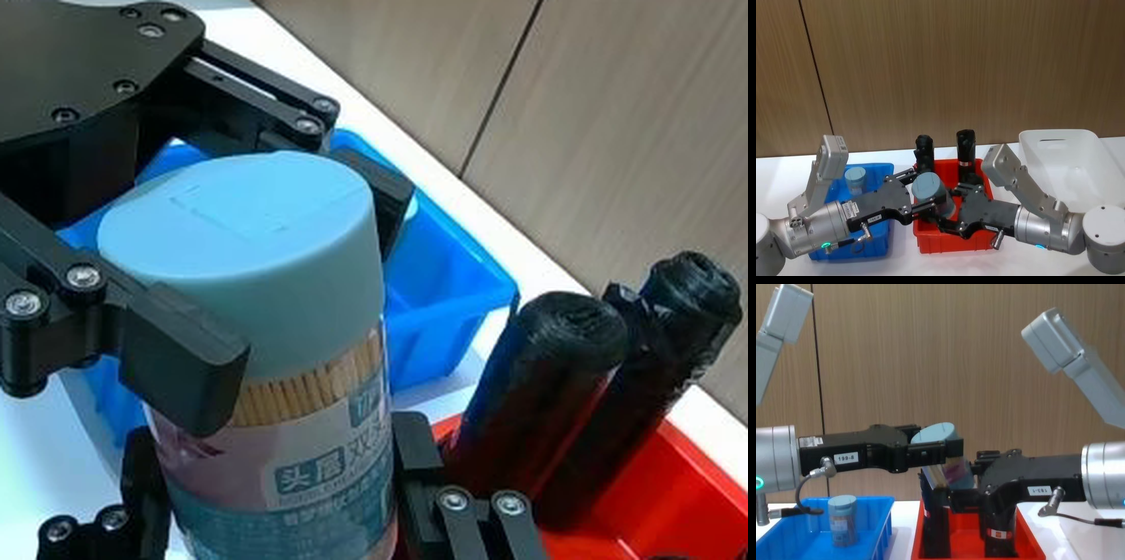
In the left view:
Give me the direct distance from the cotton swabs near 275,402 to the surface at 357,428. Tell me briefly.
Around 1.8 centimetres.
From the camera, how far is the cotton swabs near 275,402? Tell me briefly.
13.0 centimetres from the camera.
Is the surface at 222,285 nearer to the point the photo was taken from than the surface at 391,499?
yes
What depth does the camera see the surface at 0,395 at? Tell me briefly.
Looks like 38.3 centimetres.
